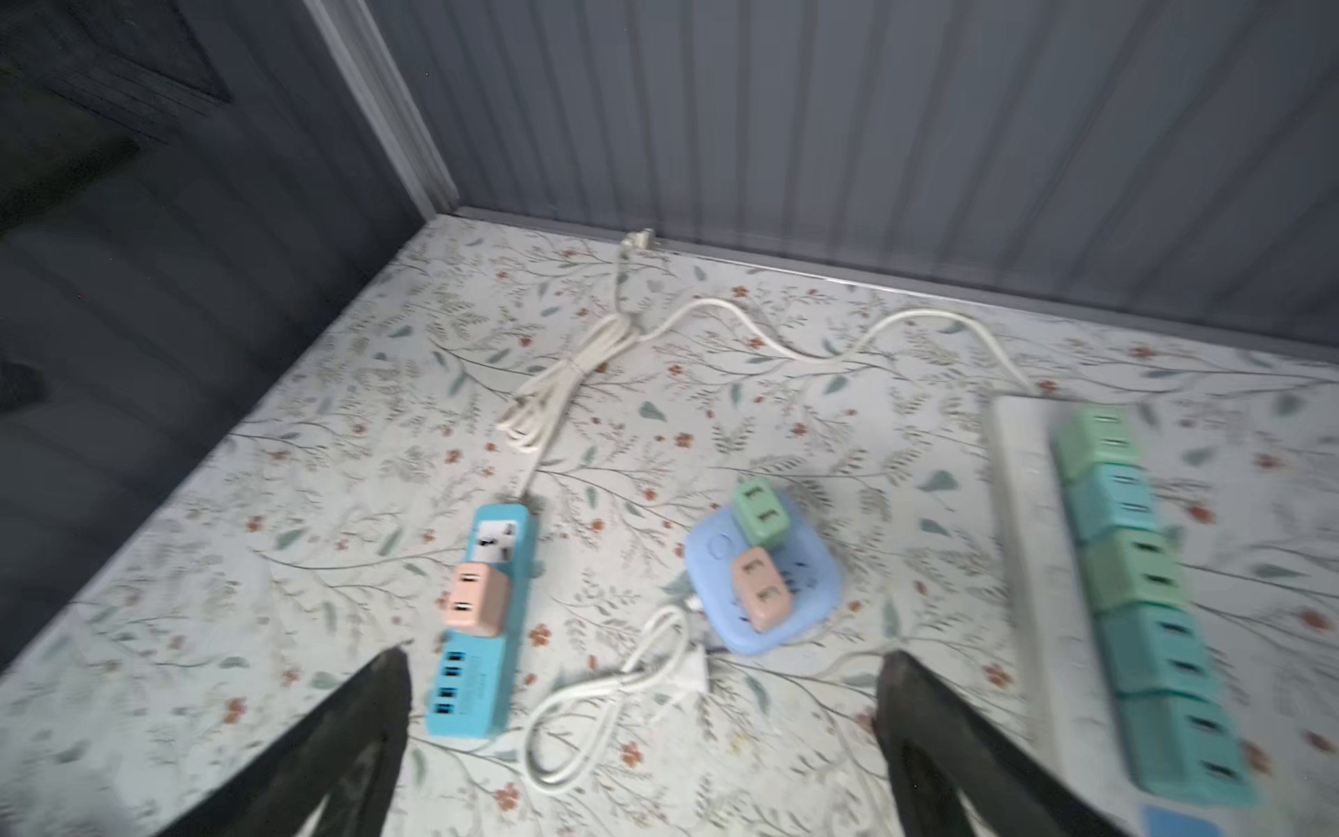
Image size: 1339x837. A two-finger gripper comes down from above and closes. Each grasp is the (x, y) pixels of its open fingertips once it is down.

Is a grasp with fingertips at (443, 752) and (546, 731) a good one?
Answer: No

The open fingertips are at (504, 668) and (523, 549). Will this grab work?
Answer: No

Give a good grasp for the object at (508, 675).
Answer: [[437, 601], [529, 610]]

